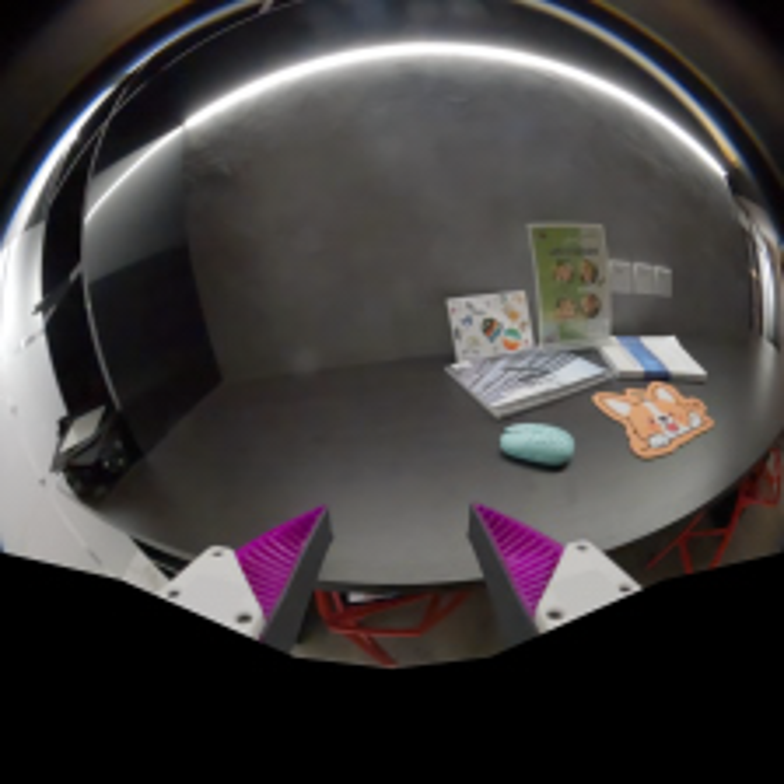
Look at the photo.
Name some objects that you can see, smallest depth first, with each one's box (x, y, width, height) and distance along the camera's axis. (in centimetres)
1. teal computer mouse: [500, 424, 74, 42]; 36.9 cm
2. magazine: [448, 350, 168, 70]; 54.8 cm
3. green sign: [528, 224, 84, 122]; 57.8 cm

